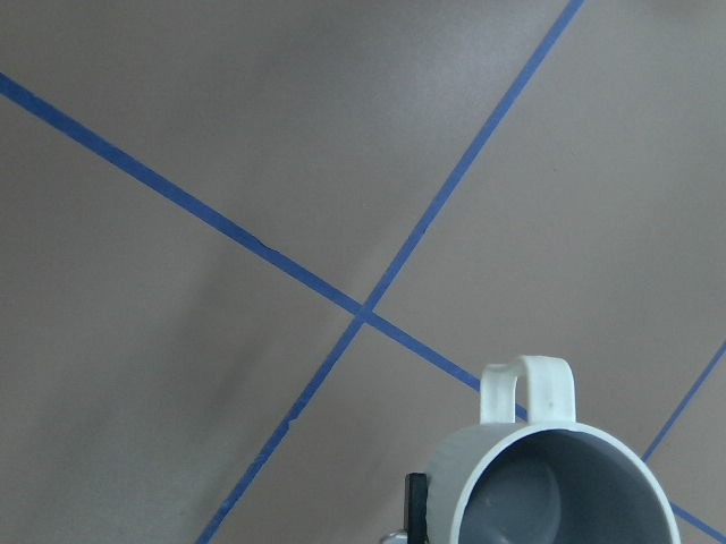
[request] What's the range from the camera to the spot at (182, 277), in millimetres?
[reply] About 355 millimetres
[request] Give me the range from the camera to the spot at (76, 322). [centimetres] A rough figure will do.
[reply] About 34 centimetres
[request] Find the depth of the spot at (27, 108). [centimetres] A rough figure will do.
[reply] About 30 centimetres
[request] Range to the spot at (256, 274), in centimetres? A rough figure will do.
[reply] About 37 centimetres
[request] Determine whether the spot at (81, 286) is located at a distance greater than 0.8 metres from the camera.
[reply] No
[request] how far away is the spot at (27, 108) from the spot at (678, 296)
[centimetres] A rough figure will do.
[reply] About 57 centimetres
